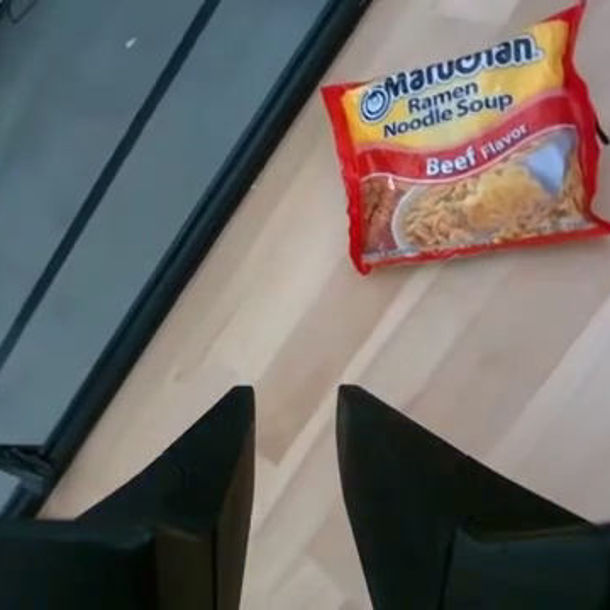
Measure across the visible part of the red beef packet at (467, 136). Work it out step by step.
True span ≈ 10.6 cm
Endpoints: (455, 58), (486, 250)
Apparent span = sqrt((486 - 455)^2 + (250 - 58)^2) = 194 px
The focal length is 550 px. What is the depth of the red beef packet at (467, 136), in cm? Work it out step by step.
Distance = focal length * true span / apparent span = 550 * 10.6 / 194 = 30.1 cm
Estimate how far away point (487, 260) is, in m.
0.32
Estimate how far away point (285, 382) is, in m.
0.37
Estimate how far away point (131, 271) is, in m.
1.73
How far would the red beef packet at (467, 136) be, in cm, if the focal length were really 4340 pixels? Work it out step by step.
Distance = focal length * true span / apparent span = 4340 * 10.6 / 194 = 237.1 cm
